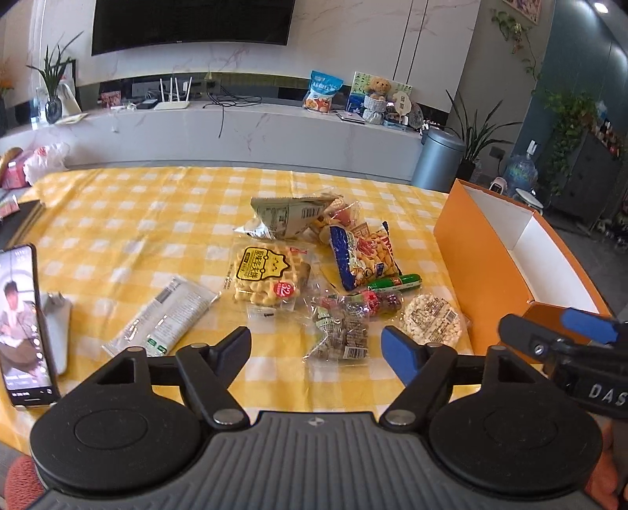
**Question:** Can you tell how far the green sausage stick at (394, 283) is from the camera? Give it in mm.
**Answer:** 369mm

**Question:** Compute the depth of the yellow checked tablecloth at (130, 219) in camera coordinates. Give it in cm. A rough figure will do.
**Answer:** 40cm

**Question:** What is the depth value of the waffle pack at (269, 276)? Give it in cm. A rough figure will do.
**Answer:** 31cm

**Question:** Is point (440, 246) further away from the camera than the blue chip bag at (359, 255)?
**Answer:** Yes

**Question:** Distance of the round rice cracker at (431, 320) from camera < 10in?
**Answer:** No

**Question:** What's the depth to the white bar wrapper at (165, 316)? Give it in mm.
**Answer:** 275mm

